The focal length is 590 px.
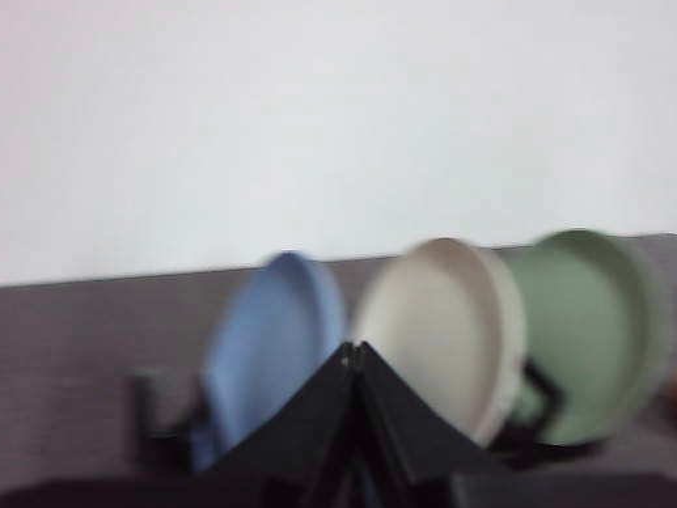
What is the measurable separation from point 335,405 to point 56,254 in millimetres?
714

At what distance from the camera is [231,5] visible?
0.66m

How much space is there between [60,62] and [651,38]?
0.79 meters

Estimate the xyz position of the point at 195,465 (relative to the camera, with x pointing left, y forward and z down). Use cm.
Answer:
(11.2, 47.8, 16.7)

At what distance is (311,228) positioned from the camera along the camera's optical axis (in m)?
0.83

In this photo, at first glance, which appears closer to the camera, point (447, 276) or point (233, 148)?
point (447, 276)

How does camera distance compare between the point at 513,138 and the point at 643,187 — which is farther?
the point at 643,187

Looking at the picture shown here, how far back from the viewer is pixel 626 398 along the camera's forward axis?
48.9 cm

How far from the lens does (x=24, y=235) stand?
0.70 meters

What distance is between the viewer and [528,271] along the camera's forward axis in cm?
60.4

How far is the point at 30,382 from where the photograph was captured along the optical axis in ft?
1.90

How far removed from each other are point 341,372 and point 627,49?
0.91 m

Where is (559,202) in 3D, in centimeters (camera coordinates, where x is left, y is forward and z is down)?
(-35.8, 95.4, -8.4)

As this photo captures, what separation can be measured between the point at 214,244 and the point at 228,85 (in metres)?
0.21

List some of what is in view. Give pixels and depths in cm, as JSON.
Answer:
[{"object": "yellow plate", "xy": [443, 334], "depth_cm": 52.2}]

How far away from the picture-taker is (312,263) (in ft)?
1.41

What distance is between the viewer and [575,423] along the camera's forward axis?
521 millimetres
